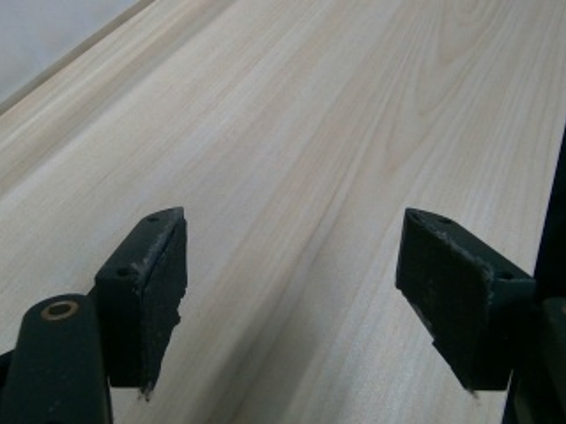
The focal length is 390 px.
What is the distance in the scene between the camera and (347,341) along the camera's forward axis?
0.445ft

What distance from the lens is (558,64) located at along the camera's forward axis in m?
0.226

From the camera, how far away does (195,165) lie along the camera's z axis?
15.5 centimetres

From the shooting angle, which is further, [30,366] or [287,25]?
[287,25]

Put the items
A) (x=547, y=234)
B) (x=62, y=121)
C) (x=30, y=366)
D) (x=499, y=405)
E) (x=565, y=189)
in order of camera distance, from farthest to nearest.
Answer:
(x=565, y=189)
(x=547, y=234)
(x=62, y=121)
(x=499, y=405)
(x=30, y=366)

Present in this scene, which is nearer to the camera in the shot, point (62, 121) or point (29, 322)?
point (29, 322)

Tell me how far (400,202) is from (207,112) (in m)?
0.092

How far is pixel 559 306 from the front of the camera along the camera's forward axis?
0.218ft

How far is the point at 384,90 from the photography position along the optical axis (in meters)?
0.192

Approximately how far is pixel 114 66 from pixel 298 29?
9.5 centimetres

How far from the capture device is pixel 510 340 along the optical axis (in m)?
0.071

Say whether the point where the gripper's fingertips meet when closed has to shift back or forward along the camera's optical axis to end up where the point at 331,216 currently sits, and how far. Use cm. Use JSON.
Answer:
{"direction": "forward", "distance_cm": 4.2}

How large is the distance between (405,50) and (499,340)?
0.585 feet

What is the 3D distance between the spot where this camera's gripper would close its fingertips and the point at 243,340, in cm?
4.2

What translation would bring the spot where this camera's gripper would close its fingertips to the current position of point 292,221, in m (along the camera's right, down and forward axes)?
(0.001, -0.004, 0.038)

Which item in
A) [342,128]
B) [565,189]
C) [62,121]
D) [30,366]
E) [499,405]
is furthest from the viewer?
[565,189]

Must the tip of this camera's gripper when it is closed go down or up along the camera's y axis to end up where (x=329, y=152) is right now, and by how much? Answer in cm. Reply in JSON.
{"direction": "up", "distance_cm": 3.4}

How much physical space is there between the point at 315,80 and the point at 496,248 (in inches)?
4.32

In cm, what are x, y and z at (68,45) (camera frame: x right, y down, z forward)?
(-9.1, -7.1, 15.7)

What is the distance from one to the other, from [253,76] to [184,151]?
0.053 metres

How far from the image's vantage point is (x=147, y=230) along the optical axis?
0.277 feet

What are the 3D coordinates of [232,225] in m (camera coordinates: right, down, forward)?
(-0.019, 0.005, 0.146)

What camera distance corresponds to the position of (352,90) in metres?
0.188

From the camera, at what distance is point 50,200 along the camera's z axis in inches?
5.38

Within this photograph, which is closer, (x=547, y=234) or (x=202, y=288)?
(x=202, y=288)

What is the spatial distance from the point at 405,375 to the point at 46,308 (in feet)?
0.380

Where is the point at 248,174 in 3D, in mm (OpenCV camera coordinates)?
(-14, -16, 158)
